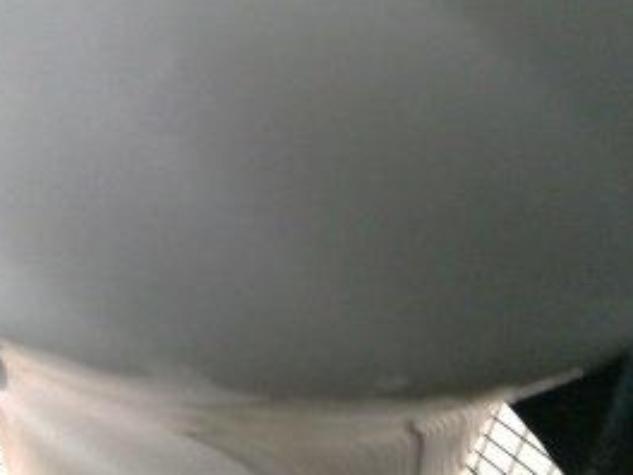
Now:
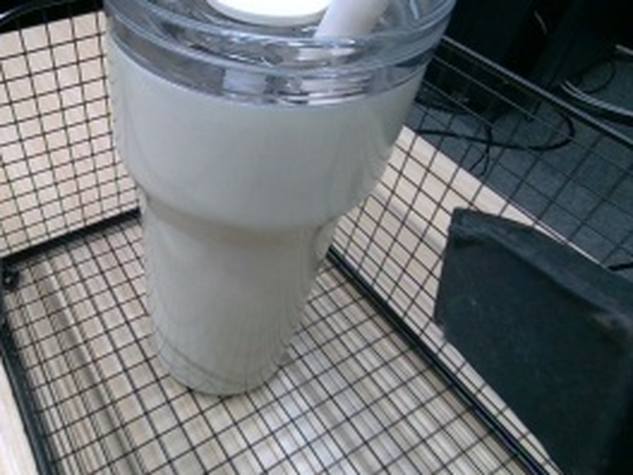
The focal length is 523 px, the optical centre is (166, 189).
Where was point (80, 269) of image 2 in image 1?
out of view
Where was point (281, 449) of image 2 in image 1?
out of view
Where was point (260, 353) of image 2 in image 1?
out of view
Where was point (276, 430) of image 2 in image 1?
out of view
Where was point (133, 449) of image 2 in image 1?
out of view
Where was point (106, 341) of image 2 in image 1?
out of view
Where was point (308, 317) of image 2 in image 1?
out of view
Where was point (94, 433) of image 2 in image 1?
out of view
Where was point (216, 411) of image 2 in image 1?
out of view
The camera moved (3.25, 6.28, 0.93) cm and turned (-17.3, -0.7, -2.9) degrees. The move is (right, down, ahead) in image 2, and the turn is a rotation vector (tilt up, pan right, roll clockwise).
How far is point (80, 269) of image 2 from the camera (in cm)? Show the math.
Same point in image 1: out of view, so can't triangulate
Depth ≈ 33.1 cm
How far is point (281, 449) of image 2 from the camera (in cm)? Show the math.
Same point in image 1: out of view, so can't triangulate
Depth ≈ 25.4 cm
